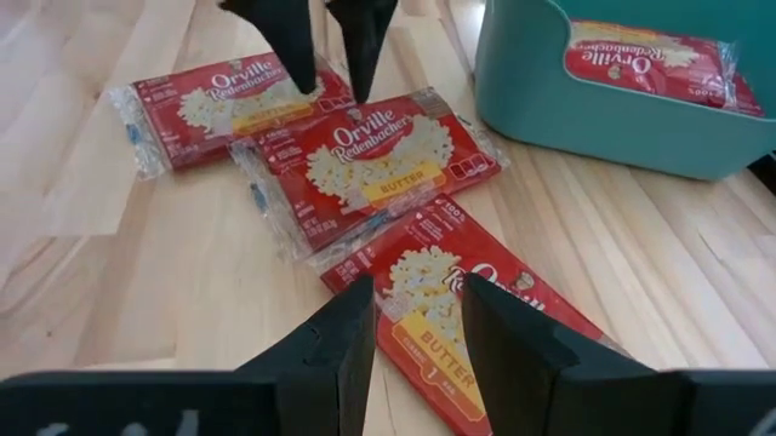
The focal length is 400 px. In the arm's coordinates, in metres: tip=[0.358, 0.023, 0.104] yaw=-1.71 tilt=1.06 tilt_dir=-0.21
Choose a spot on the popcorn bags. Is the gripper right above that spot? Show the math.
Popcorn bags: pixel (369, 158)
Spot straight below the gripper: (377, 403)
Error right in the picture ≈ -0.011 m
Error up in the picture ≈ 0.163 m
Picture right, in the arm's axes = (cos(yaw), sin(yaw)) = (cos(-1.71), sin(-1.71)) = (-0.139, -0.990)
Picture up, in the arm's axes = (-sin(yaw), cos(yaw)) = (0.990, -0.139)
Move = error right × picture right + error up × picture up = -0.011 × (-0.139, -0.990) + 0.163 × (0.990, -0.139) = (0.163, -0.012) m
Goal = tip + move = (0.358, 0.023) + (0.163, -0.012) = (0.521, 0.011) m
Length of the move = √(0.163² + (-0.012)²) = 0.163 m
Lined up (within 0.02 m)? 0.163 ≥ 0.02, so no
